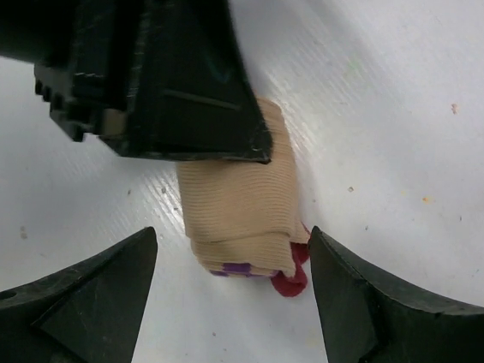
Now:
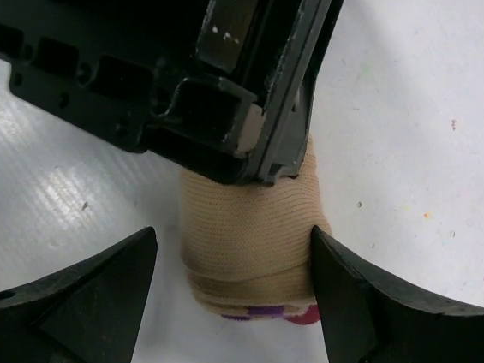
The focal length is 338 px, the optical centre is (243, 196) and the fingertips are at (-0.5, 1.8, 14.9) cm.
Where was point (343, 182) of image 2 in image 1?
[334, 170]
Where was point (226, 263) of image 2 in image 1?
[207, 227]
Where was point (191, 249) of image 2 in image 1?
[185, 219]
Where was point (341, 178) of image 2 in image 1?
[331, 166]
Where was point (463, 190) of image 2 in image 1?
[469, 173]
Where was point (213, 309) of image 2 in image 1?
[206, 267]
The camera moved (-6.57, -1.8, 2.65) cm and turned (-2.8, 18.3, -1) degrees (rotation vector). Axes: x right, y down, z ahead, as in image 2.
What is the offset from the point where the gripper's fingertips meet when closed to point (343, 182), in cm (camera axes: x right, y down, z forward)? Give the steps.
Same point in image 1: (334, 170)
Lens distortion: small
Corrected for the turn = (334, 170) rotated by (2.8, -18.3, 1) degrees = (225, 155)
Disparity in x = 225 − 343 = -118 px
Pixels from centre = 225 − 243 = -18 px
Depth = (focal length × move right − pixels from centre × move ahead) ÷ disparity = (338 × (-6.57) − (-18) × 2.65) ÷ (-118) = (-2220.66 − (-47.7)) ÷ (-118) = -2172.96 ÷ (-118) = 18.4 cm
Right of the camera = (x − centre x) × depth ÷ focal length = (343 − 243) × 18.4 ÷ 338 = 5.4 cm
Down from the camera = (y − centre y) × depth ÷ focal length = (182 − 196) × 18.4 ÷ 338 = -0.8 cm
From the fingertips = (right, down, depth) − fingertips = (5.4, -0.8, 18.4) − (-0.5, 1.8, 14.9) = (5.9, -2.6, 3.5) cm
Would the fingertips close on that exact spot? no
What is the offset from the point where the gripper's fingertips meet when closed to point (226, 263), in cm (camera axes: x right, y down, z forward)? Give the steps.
Same point in image 1: (207, 227)
Lens distortion: small
Corrected for the turn = (207, 227) rotated by (2.8, -18.3, 1) degrees = (90, 211)
Disparity in x = 90 − 226 = -136 px
Pixels from centre = 90 − 243 = -153 px
Depth = (focal length × move right − pixels from centre × move ahead) ÷ disparity = (338 × (-6.57) − (-153) × 2.65) ÷ (-136) = (-2220.66 − (-405.45)) ÷ (-136) = -1815.21 ÷ (-136) = 13.3 cm
Right of the camera = (x − centre x) × depth ÷ focal length = (226 − 243) × 13.3 ÷ 338 = -0.7 cm
Down from the camera = (y − centre y) × depth ÷ focal length = (263 − 196) × 13.3 ÷ 338 = 2.6 cm
From the fingertips = (right, down, depth) − fingertips = (-0.7, 2.6, 13.3) − (-0.5, 1.8, 14.9) = (-0.2, 0.8, -1.6) cm
Would the fingertips close on that exact spot? yes
